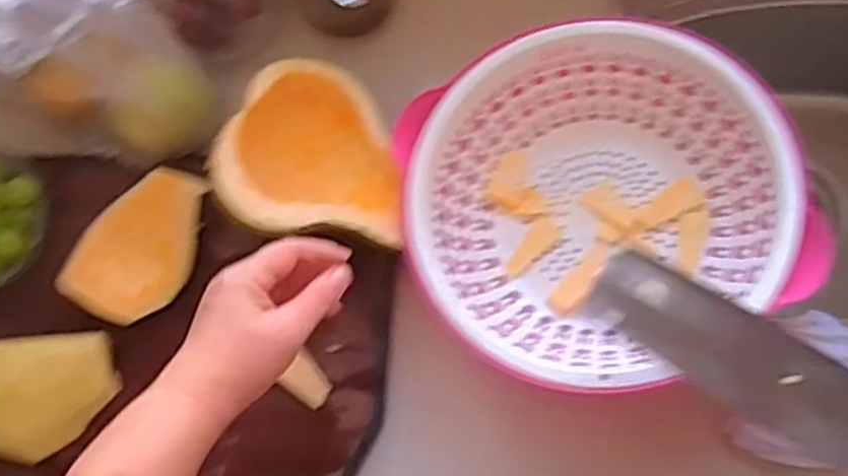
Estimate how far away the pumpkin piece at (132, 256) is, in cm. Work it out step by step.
Opposite edges: (193, 174), (94, 316)
Physical span ≈ 14.2 cm
Span in pixels = √((193 - 94)² + (316 - 174)²) = 173 px
Focal length ≈ 750 px
Distance = focal length · physical span / span in pixels = 750 · 14.2 / 173 = 61.6 cm
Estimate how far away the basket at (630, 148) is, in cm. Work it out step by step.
Opposite edges: (404, 242), (836, 242)
Physical span ≈ 34.2 cm
Span in pixels = 836 - 404 = 432 px
Distance = focal length · physical span / span in pixels = 750 · 34.2 / 432 = 59.4 cm
